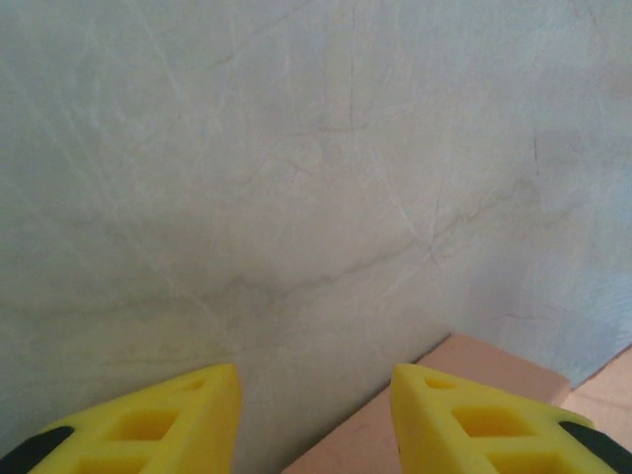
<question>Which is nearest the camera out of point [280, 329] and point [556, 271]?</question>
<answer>Closer: point [280, 329]</answer>
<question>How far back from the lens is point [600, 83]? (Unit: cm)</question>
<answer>Point [600, 83] sits about 17.5 cm away.</answer>
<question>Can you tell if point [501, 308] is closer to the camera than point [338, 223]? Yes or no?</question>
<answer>no</answer>
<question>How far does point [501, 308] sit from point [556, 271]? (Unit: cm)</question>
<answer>It's about 5.4 cm.</answer>
